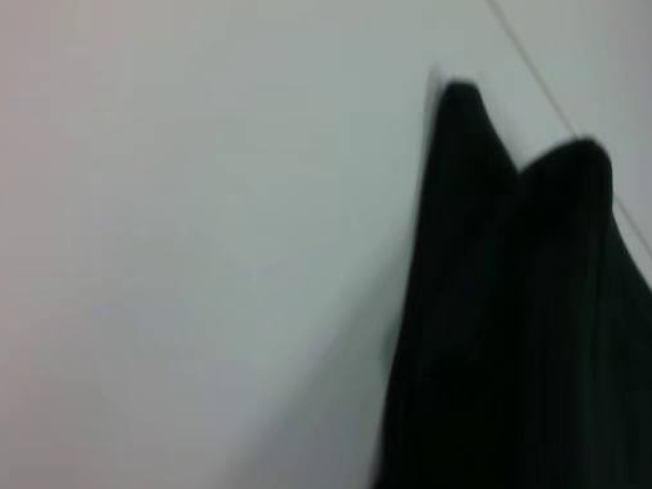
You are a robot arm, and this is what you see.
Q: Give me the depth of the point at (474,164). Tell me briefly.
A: Estimated at 294 mm.
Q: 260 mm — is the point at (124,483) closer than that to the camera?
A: yes
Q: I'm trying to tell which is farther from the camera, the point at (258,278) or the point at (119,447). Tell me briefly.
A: The point at (258,278).
